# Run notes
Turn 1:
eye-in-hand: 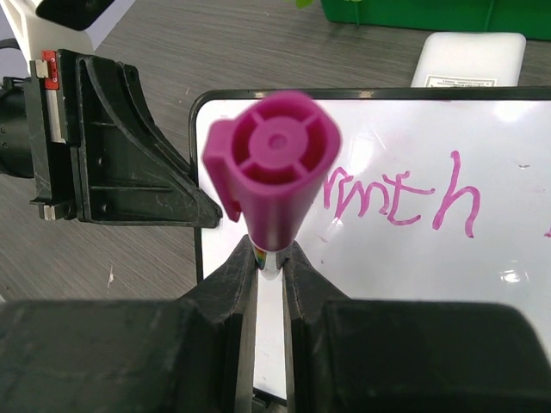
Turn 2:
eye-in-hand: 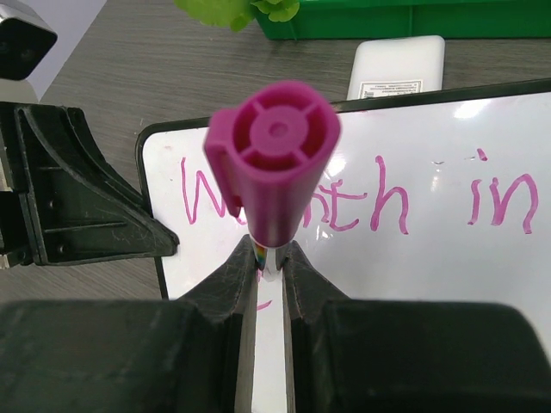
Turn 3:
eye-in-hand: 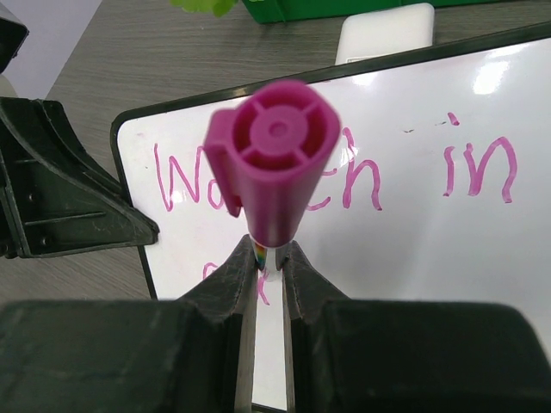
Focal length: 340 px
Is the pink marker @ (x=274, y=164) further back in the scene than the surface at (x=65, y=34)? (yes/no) no
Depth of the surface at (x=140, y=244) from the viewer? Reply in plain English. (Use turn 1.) The photo places the surface at (x=140, y=244) at a depth of 14.1 in.
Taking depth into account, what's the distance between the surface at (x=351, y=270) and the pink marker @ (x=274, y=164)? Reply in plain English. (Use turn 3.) The straight-line distance between the surface at (x=351, y=270) and the pink marker @ (x=274, y=164) is 5.3 in.
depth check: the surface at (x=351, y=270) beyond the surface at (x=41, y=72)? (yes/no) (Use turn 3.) no
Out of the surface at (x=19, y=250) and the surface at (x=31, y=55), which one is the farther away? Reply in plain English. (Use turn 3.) In terms of distance to the camera, between the surface at (x=19, y=250) and the surface at (x=31, y=55) the larger belongs to the surface at (x=31, y=55).
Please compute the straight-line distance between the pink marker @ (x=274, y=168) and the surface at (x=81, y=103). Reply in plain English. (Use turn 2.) Between the pink marker @ (x=274, y=168) and the surface at (x=81, y=103), the distance is 21.7 in.
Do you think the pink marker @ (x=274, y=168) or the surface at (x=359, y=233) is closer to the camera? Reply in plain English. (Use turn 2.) For the pink marker @ (x=274, y=168) versus the surface at (x=359, y=233), closer to the camera is the pink marker @ (x=274, y=168).
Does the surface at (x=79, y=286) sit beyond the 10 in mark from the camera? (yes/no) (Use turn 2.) yes
